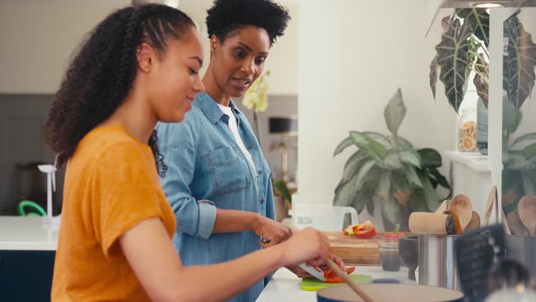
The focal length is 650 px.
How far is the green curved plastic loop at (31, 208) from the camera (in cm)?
480.5
